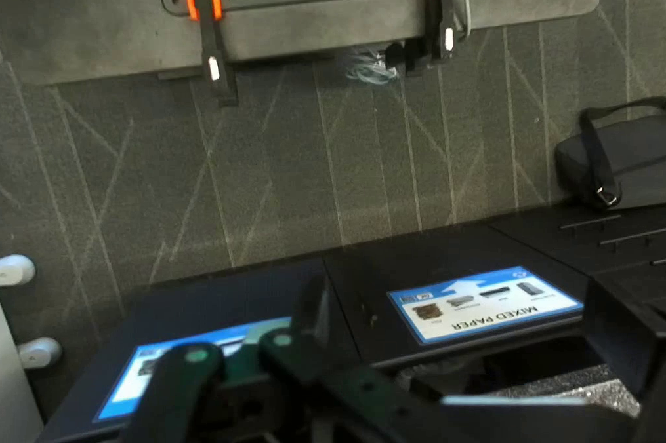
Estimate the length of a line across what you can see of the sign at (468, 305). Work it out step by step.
Physical size ≈ 27.3 cm
Edge pixels: (406, 318), (555, 288)
Size in pixels = √((555 − 406)² + (318 − 288)²) = 152 px
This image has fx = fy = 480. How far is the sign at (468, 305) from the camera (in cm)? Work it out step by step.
Depth = focal length × physical size / size in pixels = 480 × 27.3 / 152 = 86.2 cm
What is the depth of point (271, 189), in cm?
127.5
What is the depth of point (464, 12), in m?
0.484
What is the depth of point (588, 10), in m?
0.527
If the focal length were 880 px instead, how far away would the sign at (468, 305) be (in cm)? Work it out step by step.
Depth = focal length × physical size / size in pixels = 880 × 27.3 / 152 = 158.1 cm
